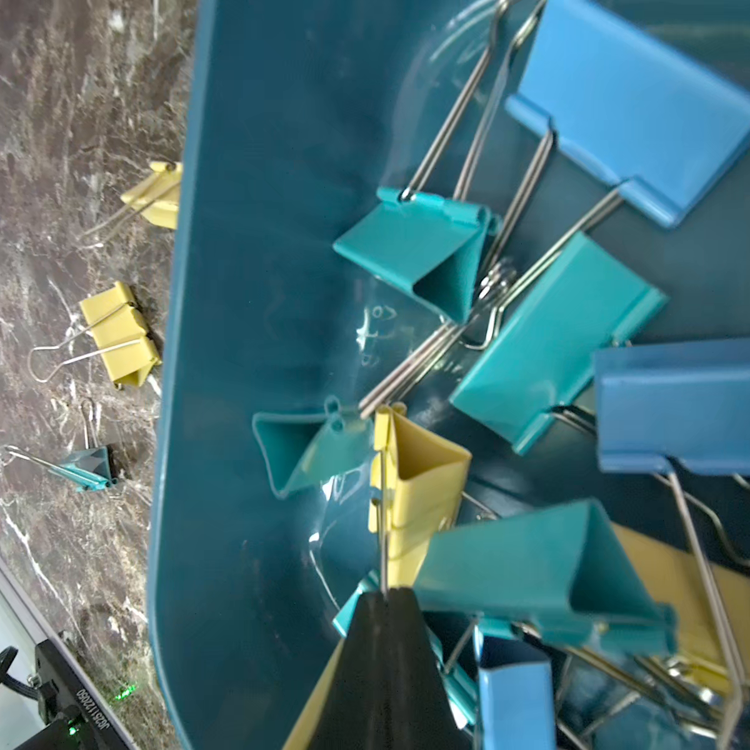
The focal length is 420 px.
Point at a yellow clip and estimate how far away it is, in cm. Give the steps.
Location: (131, 360)
Endpoints: (97, 348), (146, 325)
Size in pixels = √((146 - 97)² + (348 - 325)²) = 54 px
True size ≈ 2.9 cm
Distance from the camera = focal length × true size / size in pixels = 420 × 2.9 / 54 = 22.6 cm
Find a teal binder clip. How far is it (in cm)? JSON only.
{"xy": [335, 435], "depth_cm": 11.9}
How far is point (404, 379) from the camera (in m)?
0.144
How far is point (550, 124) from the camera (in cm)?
10.3
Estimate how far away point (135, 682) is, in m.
0.306
